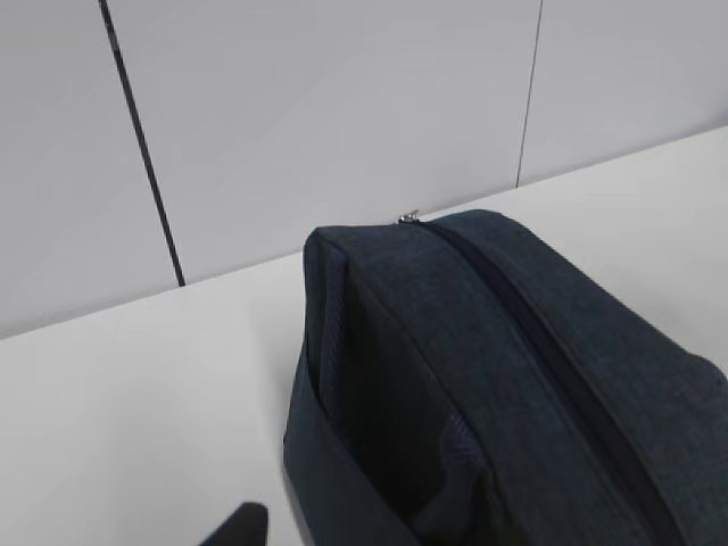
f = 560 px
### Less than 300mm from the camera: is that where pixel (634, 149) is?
No

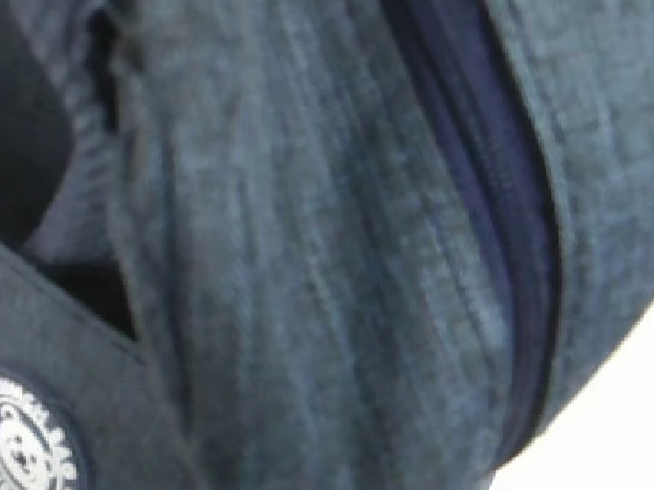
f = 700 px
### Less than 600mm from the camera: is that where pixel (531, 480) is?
Yes

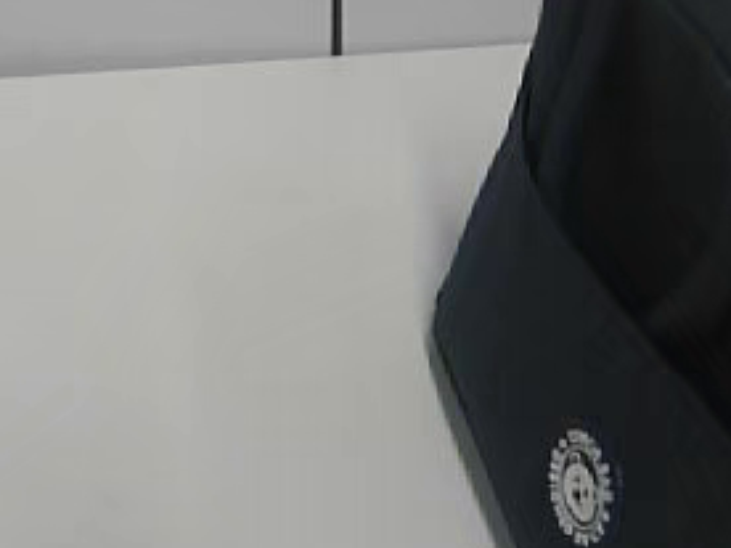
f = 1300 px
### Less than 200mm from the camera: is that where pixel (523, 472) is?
No

